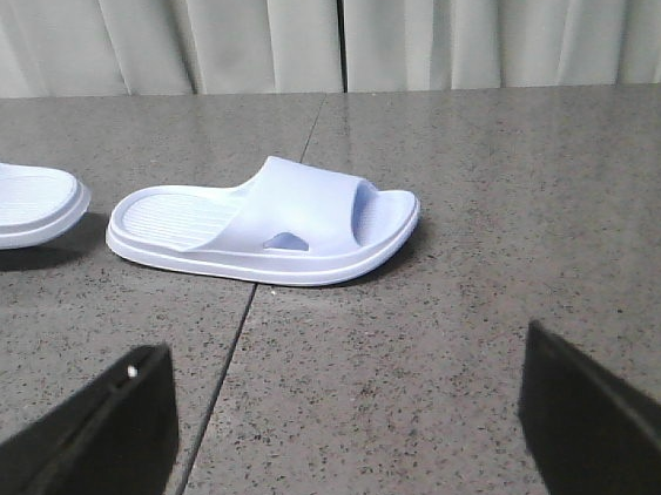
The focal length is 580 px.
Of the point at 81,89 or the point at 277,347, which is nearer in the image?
the point at 277,347

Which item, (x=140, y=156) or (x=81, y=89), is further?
(x=81, y=89)

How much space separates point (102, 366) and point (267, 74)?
19.45 inches

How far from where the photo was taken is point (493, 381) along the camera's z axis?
0.32m

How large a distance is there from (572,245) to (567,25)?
36.0 centimetres

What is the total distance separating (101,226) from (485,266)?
0.32m

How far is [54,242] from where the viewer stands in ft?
1.56

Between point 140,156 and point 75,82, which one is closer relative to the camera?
point 140,156

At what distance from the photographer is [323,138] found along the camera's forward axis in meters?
0.62

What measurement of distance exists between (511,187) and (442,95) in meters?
0.24

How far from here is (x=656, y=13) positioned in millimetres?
647

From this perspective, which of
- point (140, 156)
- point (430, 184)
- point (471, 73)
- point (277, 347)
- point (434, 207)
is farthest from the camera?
point (471, 73)

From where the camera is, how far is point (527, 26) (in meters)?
0.68

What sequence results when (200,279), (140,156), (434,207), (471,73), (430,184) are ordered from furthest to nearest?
(471,73), (140,156), (430,184), (434,207), (200,279)

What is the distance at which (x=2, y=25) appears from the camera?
73.8 cm

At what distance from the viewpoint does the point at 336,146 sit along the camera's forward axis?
1.957 feet

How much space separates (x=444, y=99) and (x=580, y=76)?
16.7cm

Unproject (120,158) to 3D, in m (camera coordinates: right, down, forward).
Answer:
(-0.220, -0.093, 0.605)

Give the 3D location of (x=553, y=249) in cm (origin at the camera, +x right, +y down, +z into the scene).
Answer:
(16.2, 0.1, 42.0)

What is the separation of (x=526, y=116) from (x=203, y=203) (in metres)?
0.37

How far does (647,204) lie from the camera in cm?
46.0

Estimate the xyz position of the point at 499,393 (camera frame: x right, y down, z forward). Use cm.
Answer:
(9.1, 7.9, 31.6)

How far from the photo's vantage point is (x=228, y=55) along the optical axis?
73.4 cm
